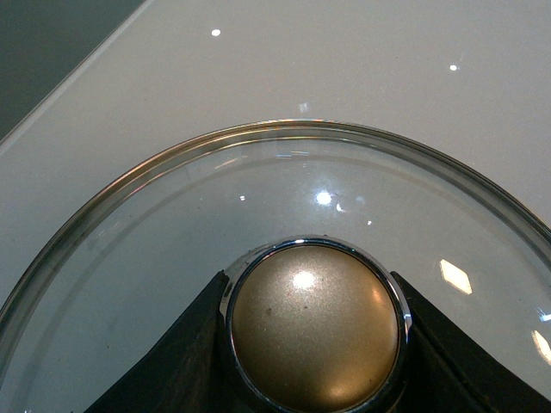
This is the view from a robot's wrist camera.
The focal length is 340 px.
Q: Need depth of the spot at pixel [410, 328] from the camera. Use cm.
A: Depth: 8.0 centimeters.
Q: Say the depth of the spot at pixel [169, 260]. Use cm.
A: Roughly 15.9 centimeters.
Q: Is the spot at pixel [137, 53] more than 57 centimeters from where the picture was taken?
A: Nope.
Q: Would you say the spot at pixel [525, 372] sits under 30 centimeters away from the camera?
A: Yep.
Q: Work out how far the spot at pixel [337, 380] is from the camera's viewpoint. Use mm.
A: 71 millimeters, roughly.
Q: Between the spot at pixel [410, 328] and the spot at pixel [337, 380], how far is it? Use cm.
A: roughly 2.2 centimeters
